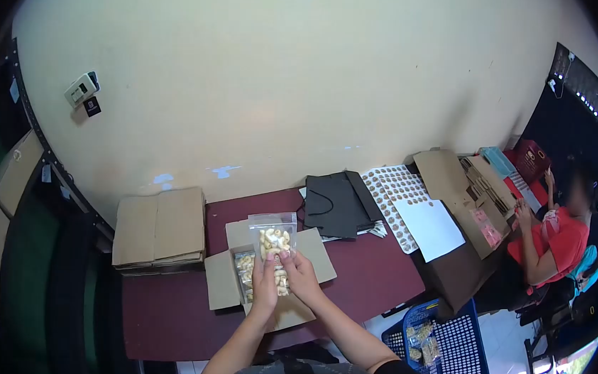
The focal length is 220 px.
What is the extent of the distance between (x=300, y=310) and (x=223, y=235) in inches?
17.56

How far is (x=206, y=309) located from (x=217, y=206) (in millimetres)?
447

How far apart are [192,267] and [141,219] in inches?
10.96

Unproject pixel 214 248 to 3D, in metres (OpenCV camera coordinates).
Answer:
(-0.333, 0.239, 0.785)

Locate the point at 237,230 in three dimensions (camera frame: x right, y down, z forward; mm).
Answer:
(-211, 148, 716)

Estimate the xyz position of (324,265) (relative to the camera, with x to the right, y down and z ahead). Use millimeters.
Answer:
(83, 249, 662)

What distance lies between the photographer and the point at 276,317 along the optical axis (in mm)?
522

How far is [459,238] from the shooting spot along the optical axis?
824mm

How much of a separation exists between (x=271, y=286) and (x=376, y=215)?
2.138 feet

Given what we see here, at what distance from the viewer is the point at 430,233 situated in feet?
2.733

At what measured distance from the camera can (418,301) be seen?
3.516 ft

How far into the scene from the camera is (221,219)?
34.38 inches

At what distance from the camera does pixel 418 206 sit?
936 mm

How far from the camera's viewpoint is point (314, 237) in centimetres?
69.7

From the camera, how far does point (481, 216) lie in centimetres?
90.2

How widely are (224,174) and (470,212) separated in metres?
1.250

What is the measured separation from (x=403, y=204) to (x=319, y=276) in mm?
555

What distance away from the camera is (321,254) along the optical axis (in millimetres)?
677
